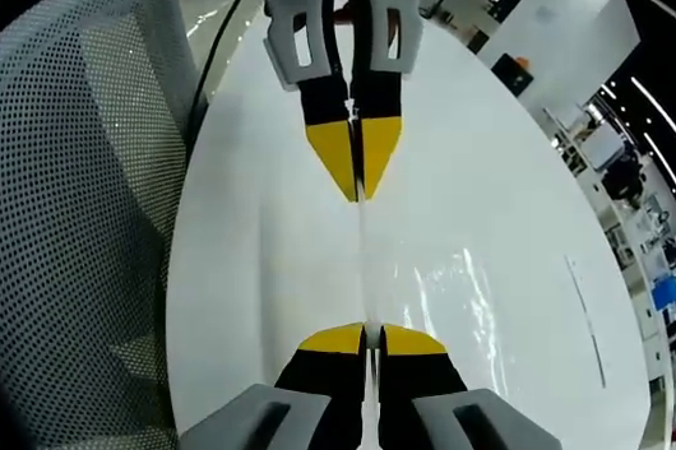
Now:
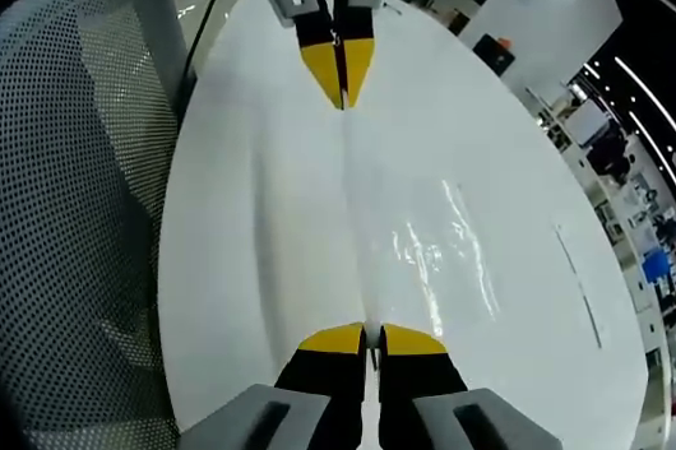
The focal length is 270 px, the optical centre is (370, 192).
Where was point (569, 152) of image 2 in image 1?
[584, 176]
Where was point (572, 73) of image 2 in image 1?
[589, 94]
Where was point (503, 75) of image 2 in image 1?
[520, 96]
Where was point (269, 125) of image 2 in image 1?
[282, 162]
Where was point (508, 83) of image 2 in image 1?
[525, 104]
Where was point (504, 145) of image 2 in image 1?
[521, 177]
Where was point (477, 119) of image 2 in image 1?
[496, 148]
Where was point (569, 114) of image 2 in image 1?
[585, 136]
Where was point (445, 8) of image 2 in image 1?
[465, 24]
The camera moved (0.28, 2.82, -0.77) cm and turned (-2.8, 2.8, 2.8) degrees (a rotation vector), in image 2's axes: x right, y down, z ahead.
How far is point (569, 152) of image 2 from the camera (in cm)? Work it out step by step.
Match in image 1: (584, 176)
Lens distortion: too large to triangulate
Depth by eye ≈ 167.9 cm
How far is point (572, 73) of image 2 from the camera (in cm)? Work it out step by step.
Match in image 1: (589, 94)
Lens distortion: too large to triangulate
Depth by eye ≈ 181.5 cm
